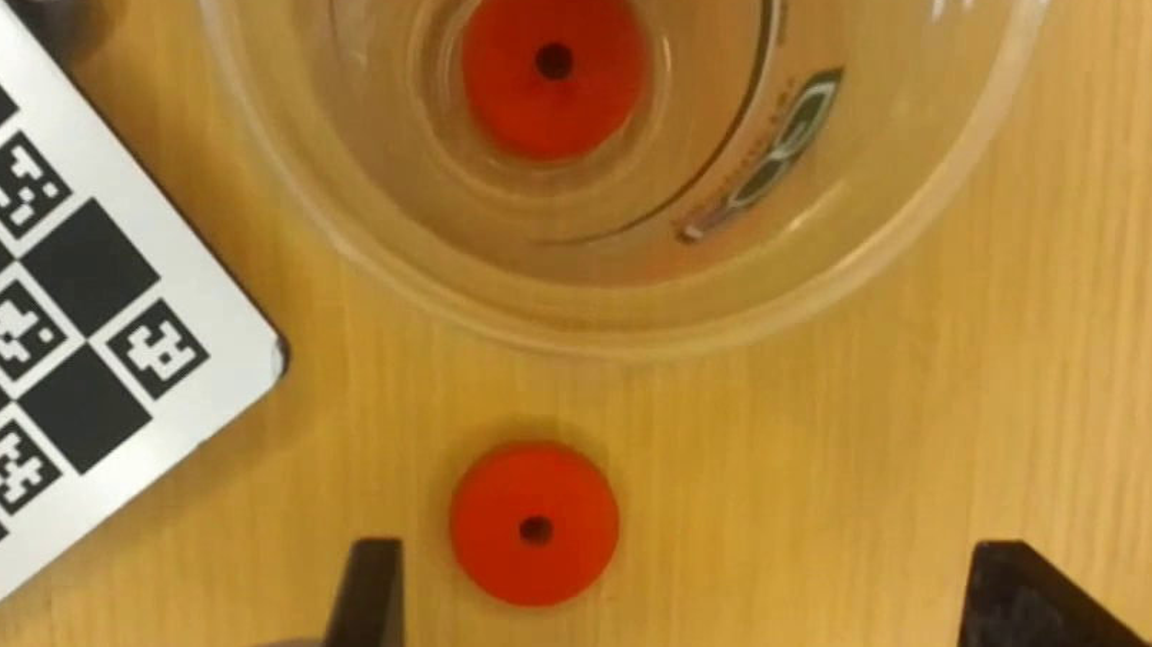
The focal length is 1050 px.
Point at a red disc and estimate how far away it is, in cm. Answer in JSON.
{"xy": [533, 516], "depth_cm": 23.0}
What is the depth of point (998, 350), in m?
0.236
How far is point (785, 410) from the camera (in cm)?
23.6
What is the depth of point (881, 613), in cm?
24.7
